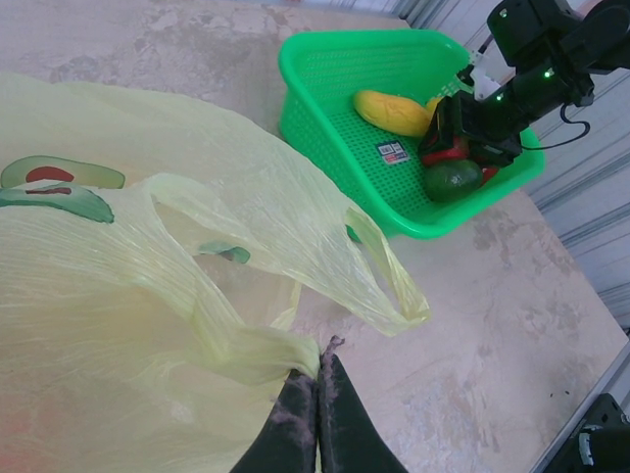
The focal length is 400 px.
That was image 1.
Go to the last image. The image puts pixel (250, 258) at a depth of 286 mm.
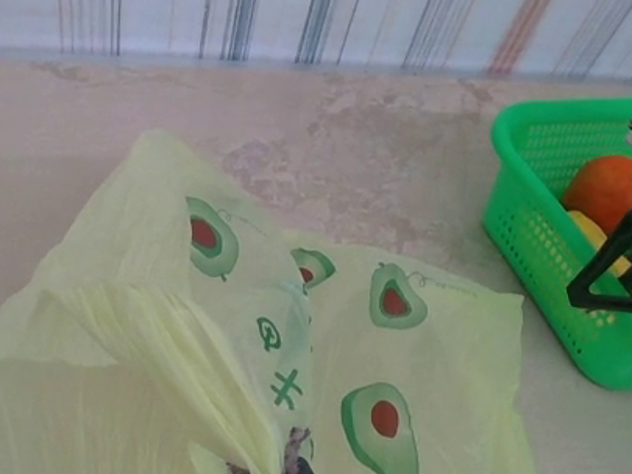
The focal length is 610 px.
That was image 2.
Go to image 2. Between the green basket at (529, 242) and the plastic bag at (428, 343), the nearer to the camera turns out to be the plastic bag.
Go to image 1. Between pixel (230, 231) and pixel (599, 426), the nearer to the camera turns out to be pixel (230, 231).
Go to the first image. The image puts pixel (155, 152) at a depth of 263 mm.
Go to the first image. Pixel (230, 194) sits 263 mm from the camera.
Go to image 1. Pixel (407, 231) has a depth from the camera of 369 mm.
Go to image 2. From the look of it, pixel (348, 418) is 344 mm from the camera.
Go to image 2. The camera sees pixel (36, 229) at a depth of 431 mm.
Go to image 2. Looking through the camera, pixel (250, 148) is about 554 mm away.
